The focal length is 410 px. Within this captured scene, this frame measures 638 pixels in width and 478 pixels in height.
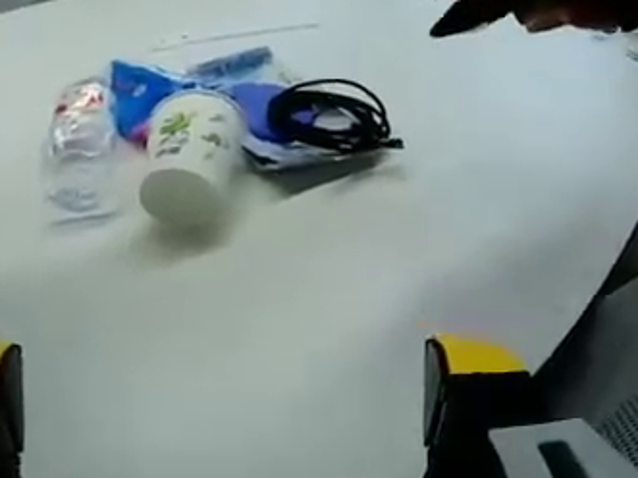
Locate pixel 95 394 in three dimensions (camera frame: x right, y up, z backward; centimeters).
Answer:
(-10.4, -8.2, -17.1)

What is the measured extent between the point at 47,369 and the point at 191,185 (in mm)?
135

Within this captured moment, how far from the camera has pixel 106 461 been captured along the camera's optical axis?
14.9 centimetres

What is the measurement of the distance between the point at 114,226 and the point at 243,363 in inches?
5.30

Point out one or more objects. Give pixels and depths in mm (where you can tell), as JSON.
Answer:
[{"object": "blue packet", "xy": [155, 89], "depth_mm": 344}, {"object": "clear bottle", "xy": [78, 145]}, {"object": "flat blue pouch", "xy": [261, 124], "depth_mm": 344}, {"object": "paper cup", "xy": [187, 159], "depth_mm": 229}, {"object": "coiled black cable", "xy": [330, 116]}]

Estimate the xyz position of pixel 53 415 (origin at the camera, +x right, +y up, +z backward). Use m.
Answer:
(-0.121, -0.094, -0.156)

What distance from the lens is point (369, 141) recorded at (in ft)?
1.051

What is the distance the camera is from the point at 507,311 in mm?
243

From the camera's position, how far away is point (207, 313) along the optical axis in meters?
0.218

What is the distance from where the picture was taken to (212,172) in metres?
0.229

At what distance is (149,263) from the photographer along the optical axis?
0.236 metres

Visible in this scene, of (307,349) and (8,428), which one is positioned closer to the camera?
(8,428)

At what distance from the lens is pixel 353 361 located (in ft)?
0.690

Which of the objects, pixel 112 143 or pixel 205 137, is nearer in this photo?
pixel 205 137

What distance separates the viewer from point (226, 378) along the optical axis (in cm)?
19.3

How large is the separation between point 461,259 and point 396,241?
1.93 inches

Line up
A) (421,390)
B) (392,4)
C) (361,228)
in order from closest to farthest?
(421,390), (361,228), (392,4)

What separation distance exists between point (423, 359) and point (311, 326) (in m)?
0.066
